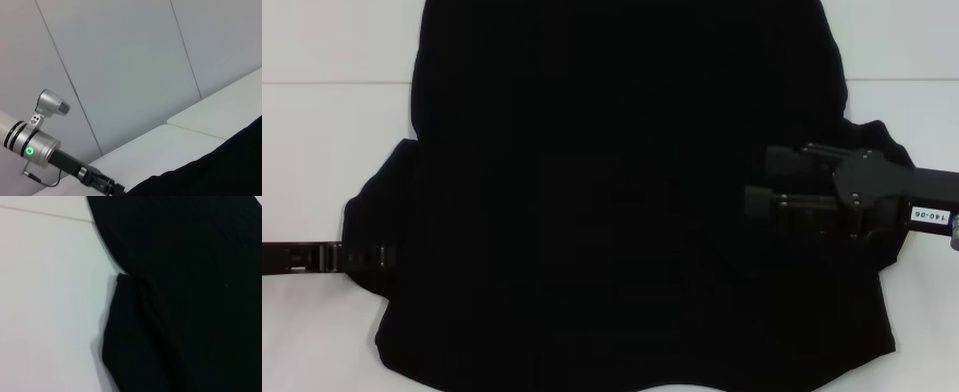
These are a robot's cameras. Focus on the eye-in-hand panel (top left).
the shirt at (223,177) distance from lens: 50.6 centimetres.
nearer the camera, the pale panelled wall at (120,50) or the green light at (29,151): The green light.
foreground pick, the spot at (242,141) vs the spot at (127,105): The spot at (242,141).
